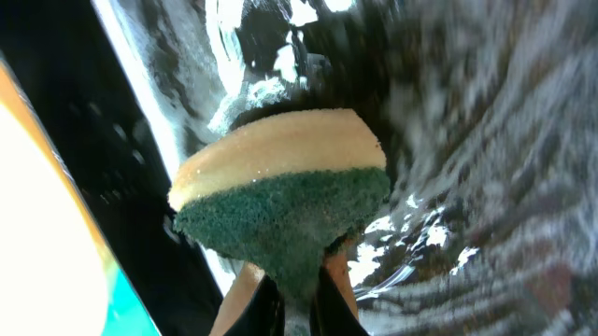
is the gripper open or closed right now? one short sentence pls It looks closed, with its dark tips pinched together on the item it's holding.
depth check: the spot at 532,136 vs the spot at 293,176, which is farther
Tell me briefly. The spot at 532,136 is deeper.
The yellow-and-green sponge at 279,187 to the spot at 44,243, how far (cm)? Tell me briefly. roughly 14.7 centimetres
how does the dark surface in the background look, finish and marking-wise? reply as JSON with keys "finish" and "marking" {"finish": "shiny", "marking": "pale streaks and bright glare spots"}
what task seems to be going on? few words probably wiping a surface with a sponge
